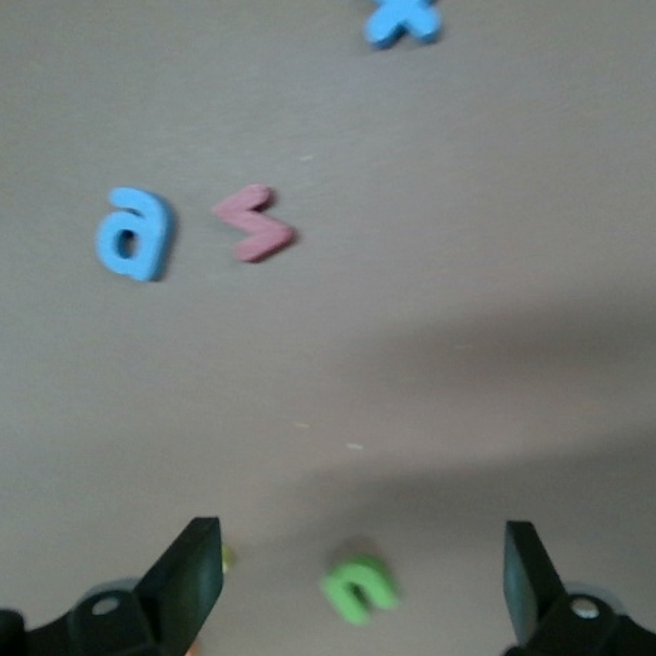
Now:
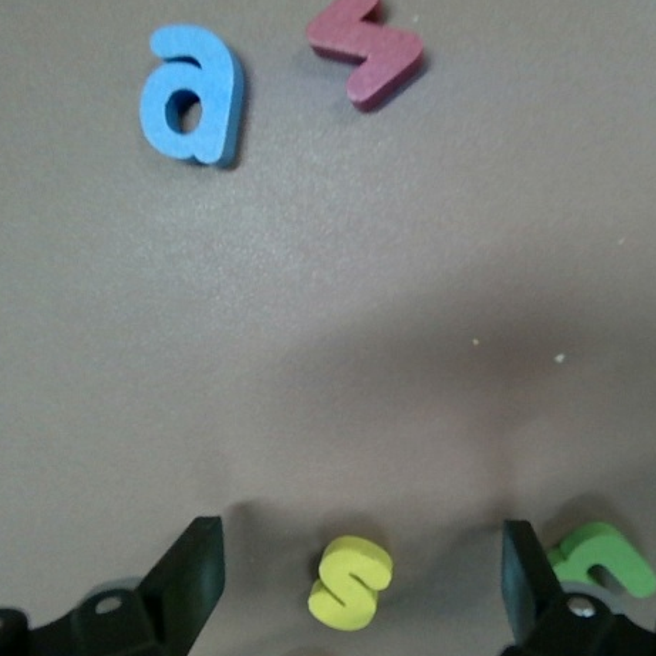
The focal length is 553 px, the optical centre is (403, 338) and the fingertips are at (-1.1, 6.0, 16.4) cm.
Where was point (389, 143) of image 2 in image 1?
[264, 283]
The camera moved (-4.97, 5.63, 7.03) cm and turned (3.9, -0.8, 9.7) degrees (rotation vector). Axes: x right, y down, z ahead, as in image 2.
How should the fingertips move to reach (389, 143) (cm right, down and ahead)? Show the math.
In image 1: (264, 283)
Lens distortion: small
Corrected for the turn = (264, 283) rotated by (-3.9, 0.8, -9.7) degrees = (268, 344)
Disparity in y = 344 − 143 = 201 px
Pixels from centre = 344 − 338 = 6 px
Depth = (focal length × move down − pixels from centre × move ahead) / disparity = (553 × 5.63 − 6 × 7.03) / 201 = (3113.39 − 42.18) / 201 = 3071.21 / 201 = 15.3 cm
Right of the camera = (x − centre x) × depth / focal length = (389 − 403) × 15.3 / 553 = -0.4 cm
Down from the camera = (y − centre y) × depth / focal length = (143 − 338) × 15.3 / 553 = -5.4 cm
From the fingertips = (right, down, depth) − fingertips = (-0.4, -5.4, 15.3) − (-1.1, 6.0, 16.4) = (0.7, -11.4, -1.1) cm
Between the fingers? no
